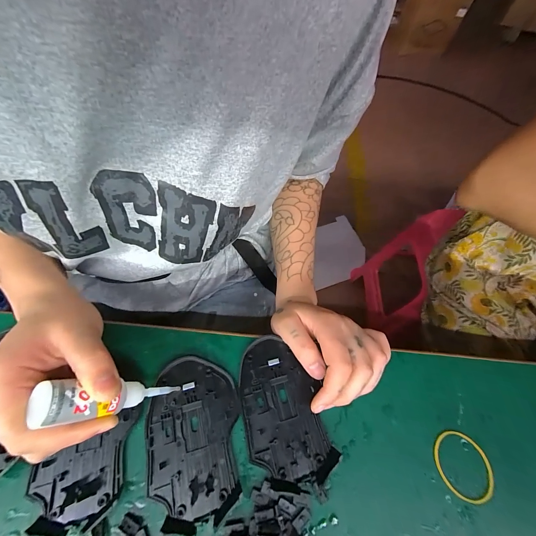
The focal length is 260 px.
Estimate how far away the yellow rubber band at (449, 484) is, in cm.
21.0
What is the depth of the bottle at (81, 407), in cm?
17.9
